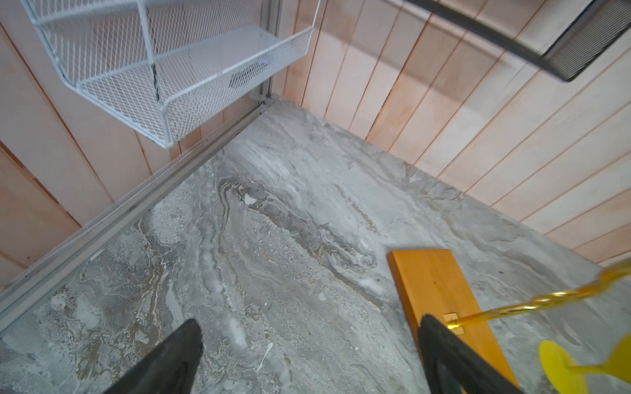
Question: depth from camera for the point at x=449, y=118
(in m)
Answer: 0.458

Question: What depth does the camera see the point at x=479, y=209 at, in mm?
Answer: 491

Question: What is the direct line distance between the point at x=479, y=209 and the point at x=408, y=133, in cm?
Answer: 22.4

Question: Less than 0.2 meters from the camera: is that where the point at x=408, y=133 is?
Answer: no

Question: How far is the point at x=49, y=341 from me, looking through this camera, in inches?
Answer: 8.1

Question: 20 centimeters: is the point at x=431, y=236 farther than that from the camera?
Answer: yes

